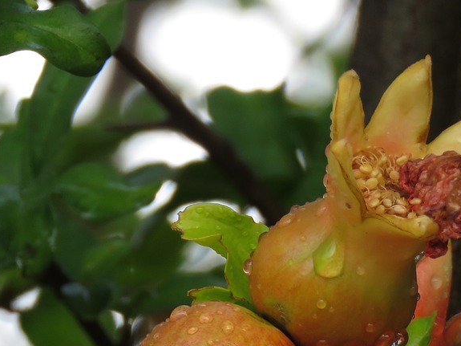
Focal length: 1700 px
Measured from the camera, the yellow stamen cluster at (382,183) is 0.260 m away.
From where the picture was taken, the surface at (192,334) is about 0.256 m away.
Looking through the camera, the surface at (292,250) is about 0.259 m away.
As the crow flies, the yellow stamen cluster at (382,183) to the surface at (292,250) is 0.017 m.
